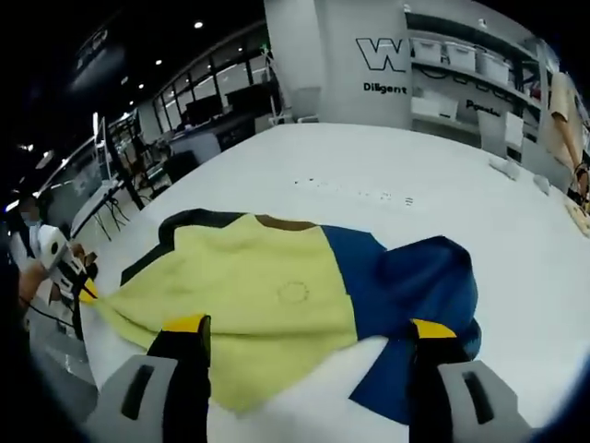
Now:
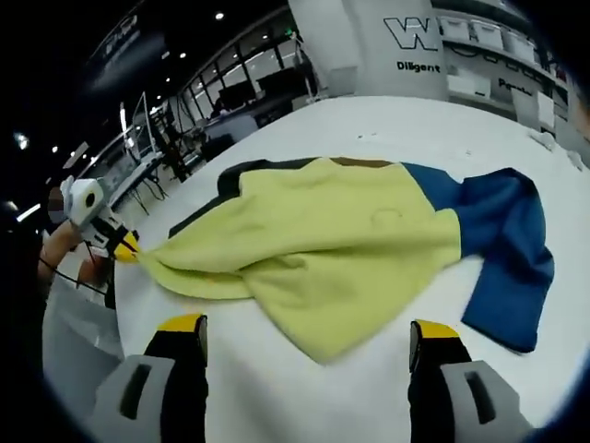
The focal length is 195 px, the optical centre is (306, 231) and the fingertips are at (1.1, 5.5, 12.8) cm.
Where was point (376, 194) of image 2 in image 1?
[290, 265]
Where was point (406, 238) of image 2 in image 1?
[297, 328]
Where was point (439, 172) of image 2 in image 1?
[363, 235]
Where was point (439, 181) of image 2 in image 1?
[359, 248]
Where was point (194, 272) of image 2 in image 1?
[141, 326]
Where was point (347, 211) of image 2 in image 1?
[260, 283]
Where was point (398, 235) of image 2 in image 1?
[289, 326]
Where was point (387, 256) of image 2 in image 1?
[282, 339]
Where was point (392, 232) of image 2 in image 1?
[286, 321]
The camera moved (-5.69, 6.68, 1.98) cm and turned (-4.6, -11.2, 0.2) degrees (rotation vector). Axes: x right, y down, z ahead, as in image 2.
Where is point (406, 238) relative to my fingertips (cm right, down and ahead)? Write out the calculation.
In image 1: (297, 328)
Lens distortion: too large to triangulate
Depth ≈ 14.1 cm
Right of the camera ≈ 8.0 cm
Down from the camera ≈ 0.6 cm
From the fingertips = (right, down, depth) − fingertips = (8.0, 0.6, 14.1) − (1.1, 5.5, 12.8) = (6.9, -4.9, 1.3) cm
Between the fingers? no
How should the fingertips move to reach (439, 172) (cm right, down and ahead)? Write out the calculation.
In image 1: (363, 235)
Lens distortion: too large to triangulate
Depth ≈ 21.4 cm
Right of the camera ≈ 18.3 cm
Down from the camera ≈ -8.1 cm
From the fingertips = (right, down, depth) − fingertips = (18.3, -8.1, 21.4) − (1.1, 5.5, 12.8) = (17.2, -13.6, 8.6) cm
Between the fingers? no
